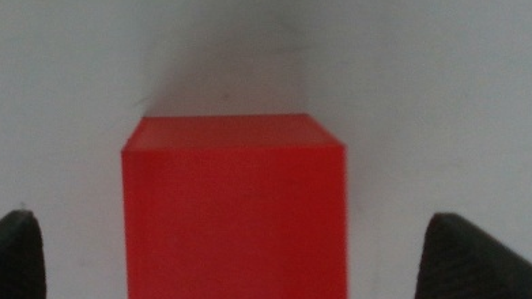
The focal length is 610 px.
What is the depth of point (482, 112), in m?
0.17
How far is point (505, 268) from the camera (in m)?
0.09
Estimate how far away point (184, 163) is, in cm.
12.7
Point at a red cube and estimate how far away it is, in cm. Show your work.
Position in the image: (237, 227)
Edge pixels: (125, 232), (344, 229)
Span in the image = √((344 - 125)² + (232 - 229)²) = 219 px
Actual span ≈ 4.6 cm
Distance = focal length × actual span / span in the image = 610 × 4.6 / 219 = 12.8 cm
